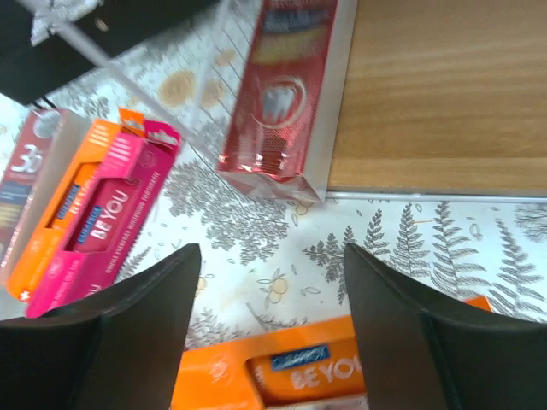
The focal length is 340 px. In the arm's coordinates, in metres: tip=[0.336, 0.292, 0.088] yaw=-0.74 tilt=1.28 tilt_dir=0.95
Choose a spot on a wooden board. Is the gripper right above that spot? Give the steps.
Wooden board: at (443, 115)
Going straight down, the gripper lands at: (313, 278)
Gap right in the image ≈ 0.088 m
Gap up in the image ≈ 0.087 m
Image right, in the arm's axes = (cos(yaw), sin(yaw)) = (cos(-0.74), sin(-0.74)) = (0.738, -0.674)
Image up, in the arm's axes = (-sin(yaw), cos(yaw)) = (0.674, 0.738)
Move = gap right × image right + gap up × image up = 0.088 × (0.738, -0.674) + 0.087 × (0.674, 0.738) = (0.124, 0.005) m
New position = tip + move = (0.336, 0.292) + (0.124, 0.005) = (0.460, 0.297) m
Length of the move = √(0.124² + 0.005²) = 0.124 m
Lined up (within 0.02 m)? 0.124 ≥ 0.02, so no
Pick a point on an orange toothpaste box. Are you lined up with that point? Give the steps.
Orange toothpaste box: at (306, 365)
Going straight down, the gripper lands at: (313, 278)
Gap right in the image ≈ 0.002 m
Gap up in the image ≈ -0.048 m
Image right, in the arm's axes = (cos(yaw), sin(yaw)) = (cos(-0.74), sin(-0.74)) = (0.738, -0.674)
Image up, in the arm's axes = (-sin(yaw), cos(yaw)) = (0.674, 0.738)
Move = gap right × image right + gap up × image up = 0.002 × (0.738, -0.674) + (-0.048) × (0.674, 0.738) = (-0.031, -0.037) m
New position = tip + move = (0.336, 0.292) + (-0.031, -0.037) = (0.305, 0.255) m
Length of the move = √((-0.031)² + (-0.037)²) = 0.048 m
Lined up (within 0.02 m)? 0.048 ≥ 0.02, so no
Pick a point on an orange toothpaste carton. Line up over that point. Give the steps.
Orange toothpaste carton: at (67, 200)
Going straight down, the gripper lands at: (313, 278)
Gap right in the image ≈ -0.198 m
Gap up in the image ≈ 0.072 m
Image right, in the arm's axes = (cos(yaw), sin(yaw)) = (cos(-0.74), sin(-0.74)) = (0.738, -0.674)
Image up, in the arm's axes = (-sin(yaw), cos(yaw)) = (0.674, 0.738)
Move = gap right × image right + gap up × image up = -0.198 × (0.738, -0.674) + 0.072 × (0.674, 0.738) = (-0.098, 0.187) m
New position = tip + move = (0.336, 0.292) + (-0.098, 0.187) = (0.238, 0.479) m
Length of the move = √((-0.098)² + 0.187²) = 0.211 m
Lined up already (within 0.02 m)? 0.211 ≥ 0.02, so no
